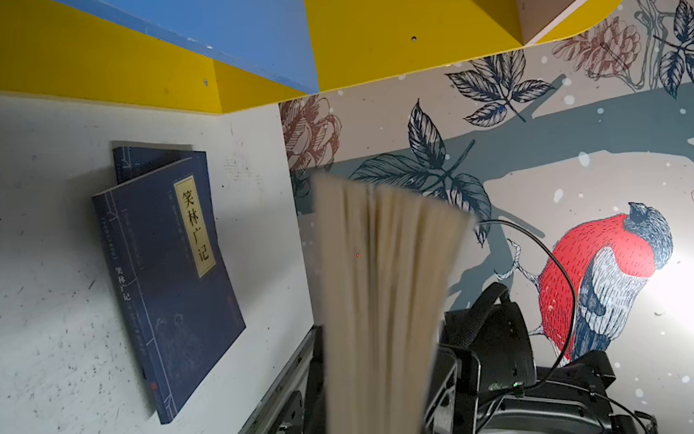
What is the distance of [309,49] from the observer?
49.9cm

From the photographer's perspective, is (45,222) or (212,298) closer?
(45,222)

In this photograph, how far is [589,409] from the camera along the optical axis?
1.440 feet

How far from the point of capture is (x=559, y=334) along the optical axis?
31.97 inches

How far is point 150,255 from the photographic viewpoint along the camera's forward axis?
373 mm

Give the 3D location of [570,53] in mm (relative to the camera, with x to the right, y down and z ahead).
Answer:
(410, -280, 734)

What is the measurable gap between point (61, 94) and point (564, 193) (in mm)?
761

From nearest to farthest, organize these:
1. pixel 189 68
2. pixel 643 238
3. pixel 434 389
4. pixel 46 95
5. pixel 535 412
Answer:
pixel 434 389, pixel 46 95, pixel 535 412, pixel 189 68, pixel 643 238

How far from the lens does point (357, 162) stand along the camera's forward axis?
85.2cm

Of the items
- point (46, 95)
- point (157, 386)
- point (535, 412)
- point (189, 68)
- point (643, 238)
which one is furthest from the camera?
point (643, 238)

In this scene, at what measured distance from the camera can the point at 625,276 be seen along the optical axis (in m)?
0.769

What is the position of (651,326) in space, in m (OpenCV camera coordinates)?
(0.548, 0.179, 0.776)

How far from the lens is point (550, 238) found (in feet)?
2.576

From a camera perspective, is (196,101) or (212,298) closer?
(212,298)

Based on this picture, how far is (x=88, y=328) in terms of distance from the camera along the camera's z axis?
0.331 metres

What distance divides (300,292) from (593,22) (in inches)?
23.39

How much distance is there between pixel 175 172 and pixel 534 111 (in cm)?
63.4

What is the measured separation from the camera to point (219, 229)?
53.3 centimetres

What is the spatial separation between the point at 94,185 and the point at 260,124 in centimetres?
38.3

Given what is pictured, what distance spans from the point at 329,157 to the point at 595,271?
1.762 feet

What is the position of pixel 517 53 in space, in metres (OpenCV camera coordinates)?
(0.320, -0.287, 0.754)

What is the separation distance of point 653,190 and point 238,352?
28.49 inches

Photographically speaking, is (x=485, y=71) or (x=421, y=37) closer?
(x=421, y=37)
